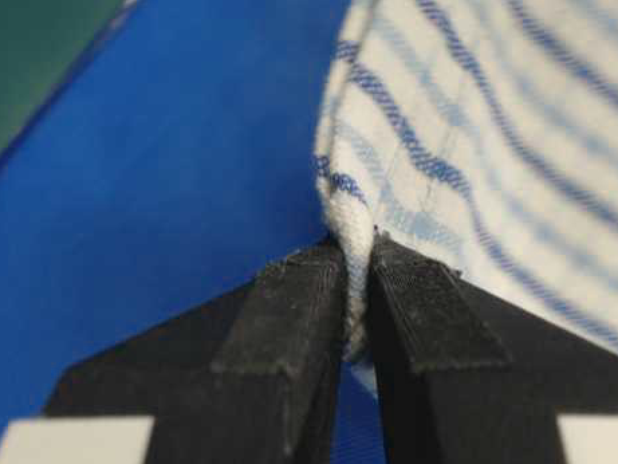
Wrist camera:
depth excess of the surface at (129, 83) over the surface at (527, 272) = 54 millimetres
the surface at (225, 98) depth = 271 millimetres
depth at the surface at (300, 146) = 262 millimetres
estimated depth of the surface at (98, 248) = 254 millimetres
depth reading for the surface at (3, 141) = 265 millimetres
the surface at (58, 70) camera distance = 275 millimetres
